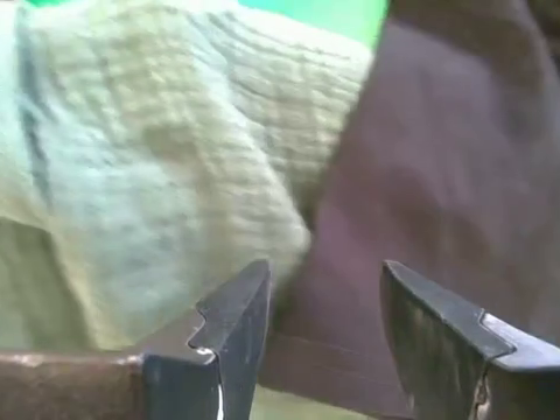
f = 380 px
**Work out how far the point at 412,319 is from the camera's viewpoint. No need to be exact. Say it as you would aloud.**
eight centimetres

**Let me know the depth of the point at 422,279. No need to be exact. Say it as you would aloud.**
nine centimetres

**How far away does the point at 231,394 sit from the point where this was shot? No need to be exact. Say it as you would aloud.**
seven centimetres

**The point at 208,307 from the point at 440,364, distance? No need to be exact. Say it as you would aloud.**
four centimetres

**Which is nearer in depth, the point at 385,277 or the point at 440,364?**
the point at 440,364

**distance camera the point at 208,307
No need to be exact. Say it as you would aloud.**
seven centimetres

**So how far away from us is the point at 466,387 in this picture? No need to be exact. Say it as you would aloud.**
six centimetres

